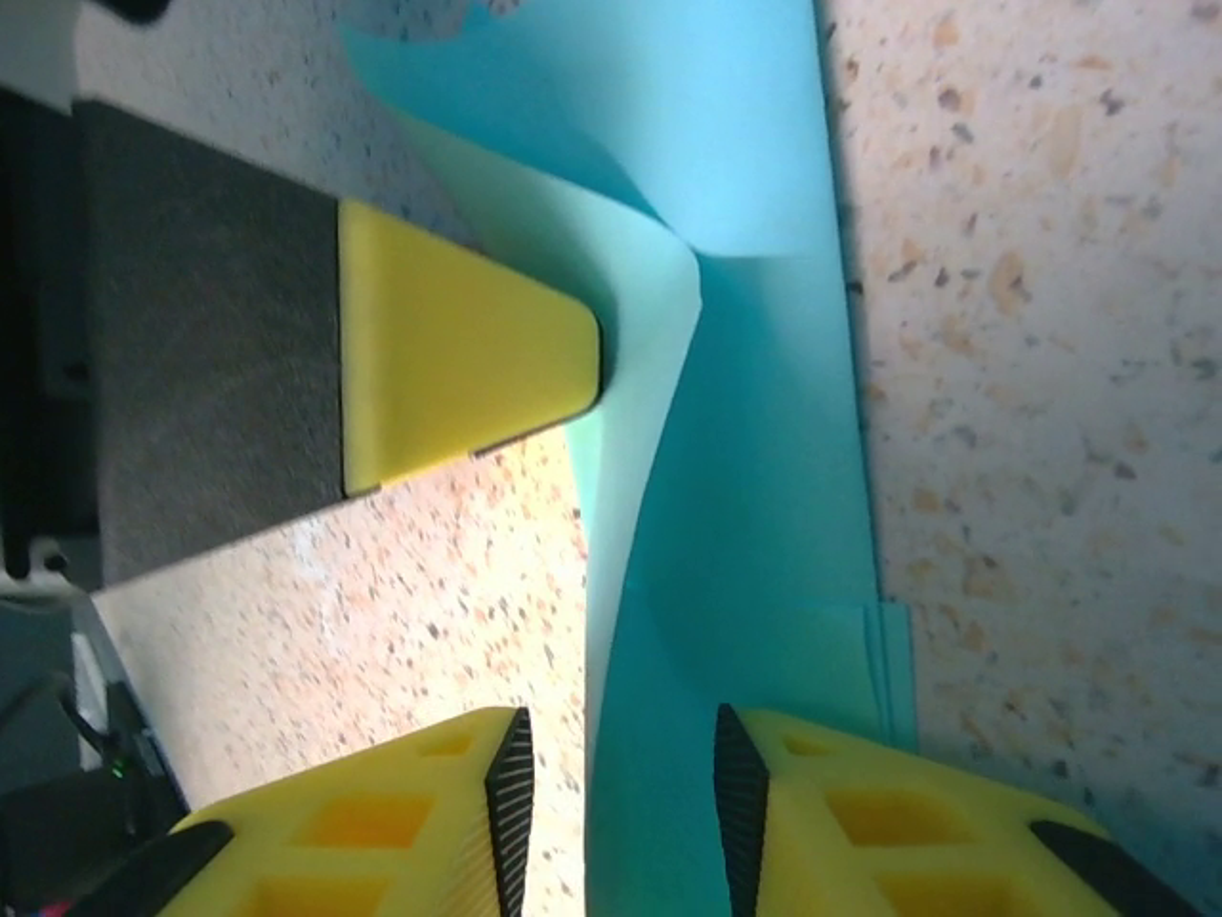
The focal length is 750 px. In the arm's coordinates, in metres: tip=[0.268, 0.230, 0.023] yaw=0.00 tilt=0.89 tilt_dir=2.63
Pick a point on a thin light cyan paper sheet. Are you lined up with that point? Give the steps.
Thin light cyan paper sheet: pixel (755, 480)
Spot straight below the gripper: (709, 708)
Error right in the image ≈ 0.008 m
Error up in the image ≈ 0.032 m
Image right, in the arm's axes = (cos(yaw), sin(yaw)) = (cos(0.00), sin(0.00)) = (1.000, 0.000)
Image up, in the arm's axes = (-sin(yaw), cos(yaw)) = (0.000, 1.000)
Move = error right · image right + error up · image up = 0.008 · (1.000, 0.000) + 0.032 · (0.000, 1.000) = (0.008, 0.032) m
New position = tip + move = (0.268, 0.230) + (0.008, 0.032) = (0.276, 0.262) m
Length of the move = √(0.008² + 0.032²) = 0.033 m
Lined up (within 0.02 m)? 0.033 ≥ 0.02, so no
